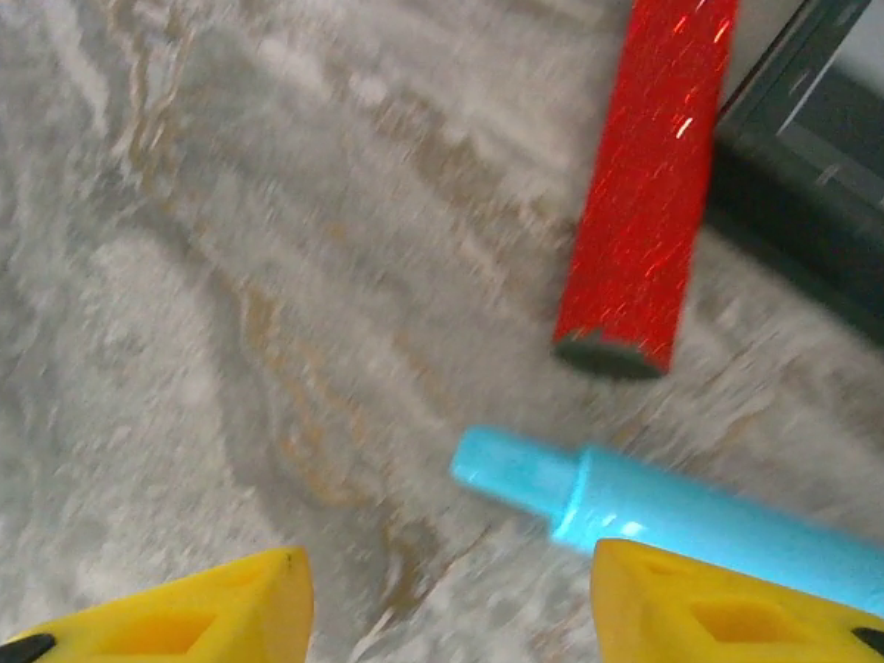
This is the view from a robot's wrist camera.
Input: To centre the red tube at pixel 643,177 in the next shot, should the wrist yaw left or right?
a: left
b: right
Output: b
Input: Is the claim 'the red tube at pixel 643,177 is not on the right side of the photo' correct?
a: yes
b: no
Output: b
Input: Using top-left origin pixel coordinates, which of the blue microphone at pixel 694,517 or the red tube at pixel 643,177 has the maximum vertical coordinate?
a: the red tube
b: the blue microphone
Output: b
